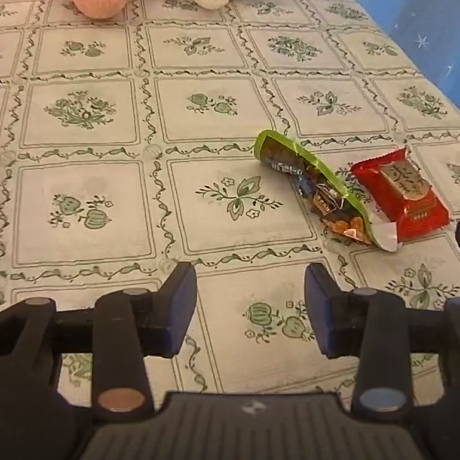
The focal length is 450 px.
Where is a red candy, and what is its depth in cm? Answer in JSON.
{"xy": [391, 178], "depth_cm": 29.1}
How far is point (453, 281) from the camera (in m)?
0.273
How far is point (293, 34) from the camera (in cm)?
45.1
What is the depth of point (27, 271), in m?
0.220
